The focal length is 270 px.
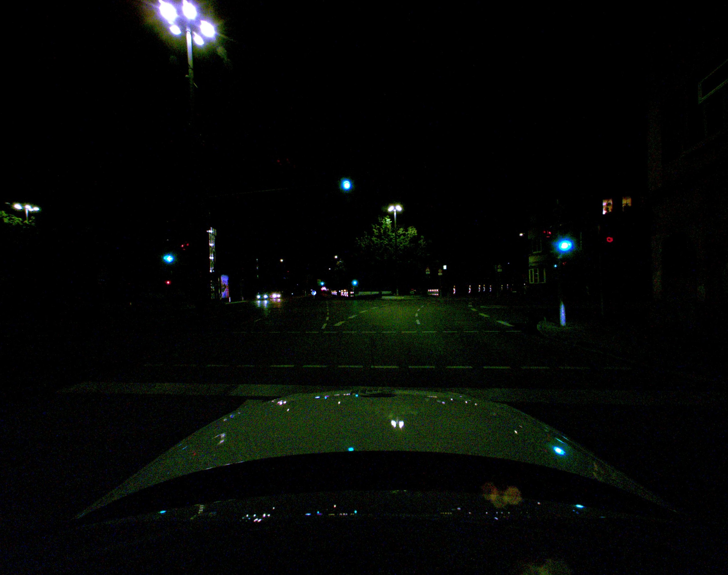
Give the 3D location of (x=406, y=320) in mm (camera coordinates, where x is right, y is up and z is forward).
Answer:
(1693, -1567, 12418)

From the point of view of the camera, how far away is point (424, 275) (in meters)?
42.8

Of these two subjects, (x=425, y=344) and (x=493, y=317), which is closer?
(x=425, y=344)

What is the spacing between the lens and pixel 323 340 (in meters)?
8.12

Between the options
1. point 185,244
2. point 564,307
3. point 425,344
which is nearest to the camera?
point 425,344

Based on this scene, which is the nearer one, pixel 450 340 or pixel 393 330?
pixel 450 340

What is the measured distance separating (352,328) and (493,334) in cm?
500

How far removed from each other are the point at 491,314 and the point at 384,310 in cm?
665

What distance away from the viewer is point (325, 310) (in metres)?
20.1

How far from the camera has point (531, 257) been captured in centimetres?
2939

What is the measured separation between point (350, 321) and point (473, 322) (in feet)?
17.8

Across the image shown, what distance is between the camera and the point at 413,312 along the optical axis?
15.9 m

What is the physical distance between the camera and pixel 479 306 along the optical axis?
18220 millimetres

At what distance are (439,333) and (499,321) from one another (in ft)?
12.5

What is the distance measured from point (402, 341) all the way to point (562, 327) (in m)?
5.65

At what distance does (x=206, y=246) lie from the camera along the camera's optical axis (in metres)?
66.0

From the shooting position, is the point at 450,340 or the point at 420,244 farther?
the point at 420,244

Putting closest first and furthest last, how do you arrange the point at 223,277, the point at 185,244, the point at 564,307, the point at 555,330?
the point at 555,330 → the point at 564,307 → the point at 223,277 → the point at 185,244

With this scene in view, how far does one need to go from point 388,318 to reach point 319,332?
4718 mm

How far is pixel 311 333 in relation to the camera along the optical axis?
9.50 meters

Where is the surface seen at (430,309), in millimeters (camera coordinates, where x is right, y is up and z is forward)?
(3982, -1506, 17638)

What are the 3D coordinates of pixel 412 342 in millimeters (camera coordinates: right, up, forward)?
(1207, -1557, 7559)

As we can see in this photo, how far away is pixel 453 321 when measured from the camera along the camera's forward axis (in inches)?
465
